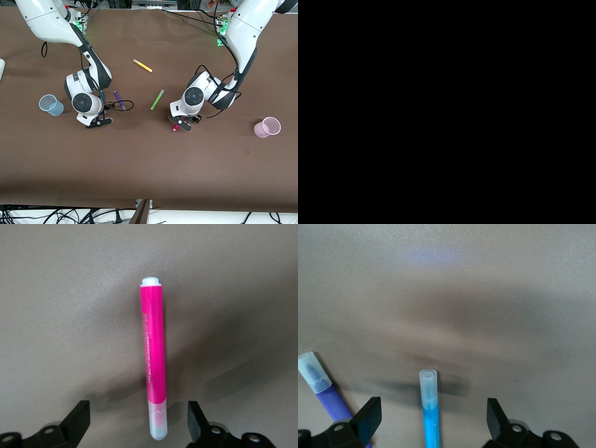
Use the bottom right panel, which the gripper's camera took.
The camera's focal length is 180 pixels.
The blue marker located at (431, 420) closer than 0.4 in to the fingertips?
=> no
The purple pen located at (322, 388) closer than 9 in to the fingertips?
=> yes
